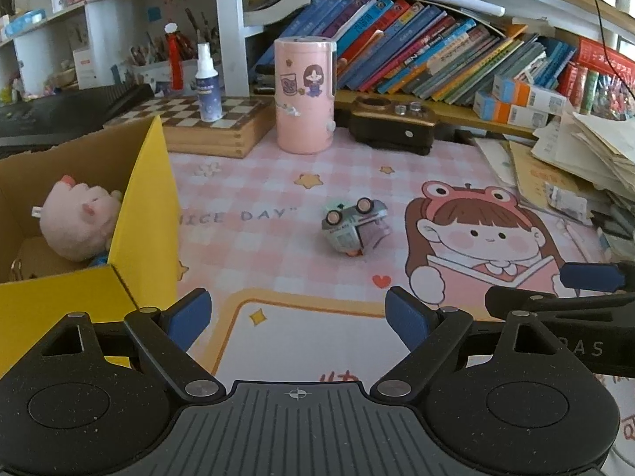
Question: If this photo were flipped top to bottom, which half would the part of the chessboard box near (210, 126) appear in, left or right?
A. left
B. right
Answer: A.

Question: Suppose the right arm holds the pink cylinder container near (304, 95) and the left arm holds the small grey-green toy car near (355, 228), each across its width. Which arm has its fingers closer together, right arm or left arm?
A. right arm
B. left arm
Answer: B.

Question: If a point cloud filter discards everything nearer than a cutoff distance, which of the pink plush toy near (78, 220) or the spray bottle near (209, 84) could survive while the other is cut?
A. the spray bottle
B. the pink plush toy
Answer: A.

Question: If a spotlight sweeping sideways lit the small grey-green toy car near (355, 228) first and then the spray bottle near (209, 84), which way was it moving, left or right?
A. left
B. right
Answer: A.

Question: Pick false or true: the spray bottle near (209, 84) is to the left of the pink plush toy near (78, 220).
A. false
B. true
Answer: A.

